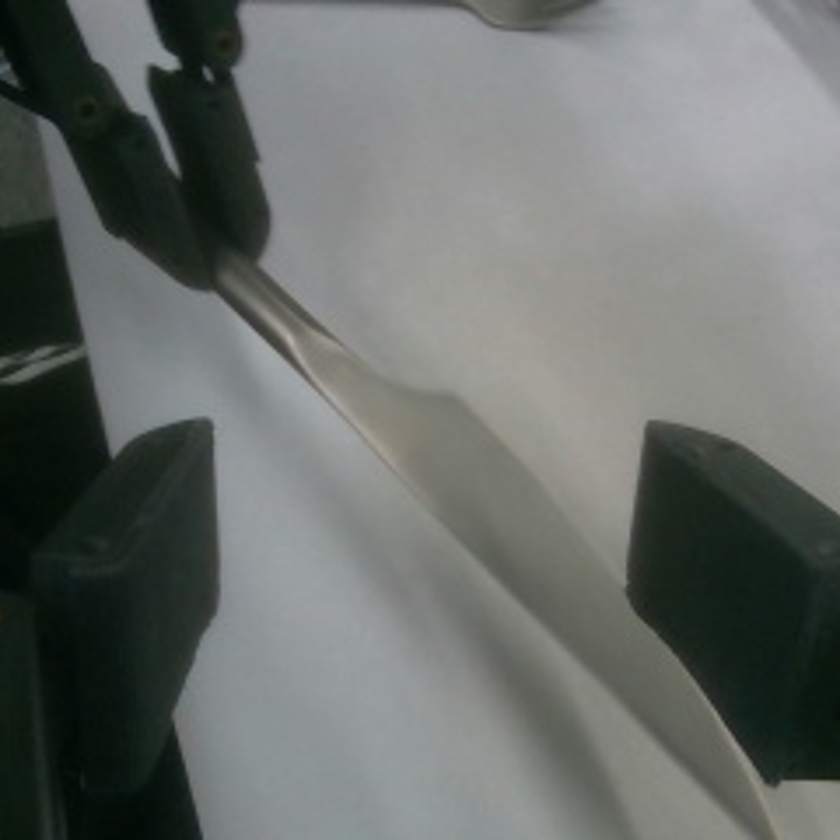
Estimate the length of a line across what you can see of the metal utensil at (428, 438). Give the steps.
True size ≈ 15.3 cm
Opposite edges: (262, 269), (736, 750)
Size in the image = √((736 - 262)² + (750 - 269)²) = 675 px
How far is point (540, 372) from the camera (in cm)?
20.8
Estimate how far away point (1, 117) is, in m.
1.135
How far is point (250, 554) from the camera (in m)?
0.194
